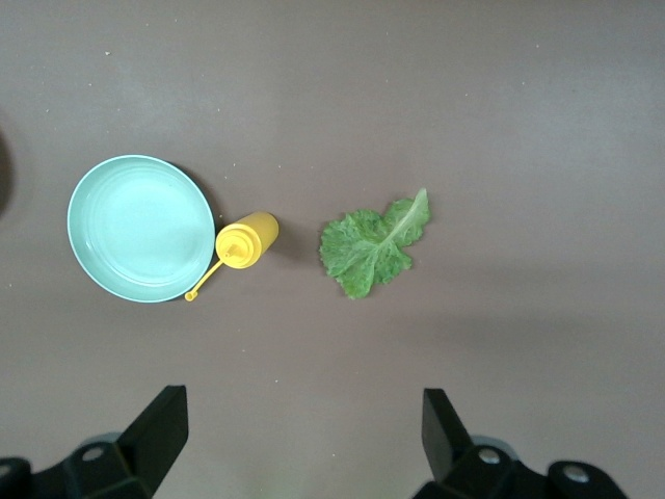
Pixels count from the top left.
* **fingertip-to-green lettuce leaf displacement:** 66 millimetres to the right, 28 millimetres up, 375 millimetres forward.
